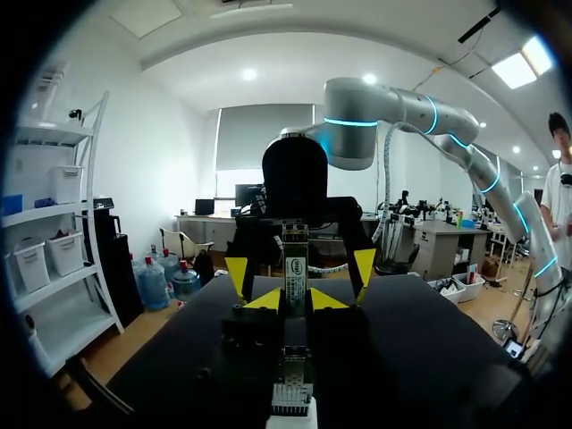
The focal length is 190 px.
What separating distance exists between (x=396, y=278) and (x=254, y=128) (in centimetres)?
301.8

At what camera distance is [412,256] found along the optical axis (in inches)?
49.29

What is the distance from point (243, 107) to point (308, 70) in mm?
1500

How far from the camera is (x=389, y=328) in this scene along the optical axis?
304 millimetres

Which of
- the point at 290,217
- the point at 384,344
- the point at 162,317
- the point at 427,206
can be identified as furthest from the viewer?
the point at 427,206

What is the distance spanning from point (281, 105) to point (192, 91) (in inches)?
57.97

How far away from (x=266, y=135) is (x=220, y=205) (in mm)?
1386

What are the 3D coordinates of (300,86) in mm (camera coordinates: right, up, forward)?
(81, 1827, 2133)

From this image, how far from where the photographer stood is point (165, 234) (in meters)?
1.770

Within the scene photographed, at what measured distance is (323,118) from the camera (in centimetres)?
272.4

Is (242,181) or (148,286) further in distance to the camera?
(242,181)

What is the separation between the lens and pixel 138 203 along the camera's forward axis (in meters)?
1.595

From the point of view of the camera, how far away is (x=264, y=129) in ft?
9.210

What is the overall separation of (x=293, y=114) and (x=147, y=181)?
239.4 cm

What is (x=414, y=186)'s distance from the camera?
258.3cm

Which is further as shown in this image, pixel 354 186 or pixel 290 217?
pixel 354 186

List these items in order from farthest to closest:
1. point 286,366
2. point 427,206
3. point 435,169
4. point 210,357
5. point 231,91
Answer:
point 435,169
point 231,91
point 427,206
point 210,357
point 286,366

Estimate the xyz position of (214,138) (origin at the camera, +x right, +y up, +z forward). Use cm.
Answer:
(-140.8, 141.8, 288.8)

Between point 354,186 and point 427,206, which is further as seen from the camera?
point 354,186

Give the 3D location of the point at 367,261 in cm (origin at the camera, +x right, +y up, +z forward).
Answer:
(5.9, -3.4, 14.1)

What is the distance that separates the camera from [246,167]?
290.9 centimetres

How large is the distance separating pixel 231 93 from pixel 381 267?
299.8cm

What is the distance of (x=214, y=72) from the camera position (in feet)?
5.429
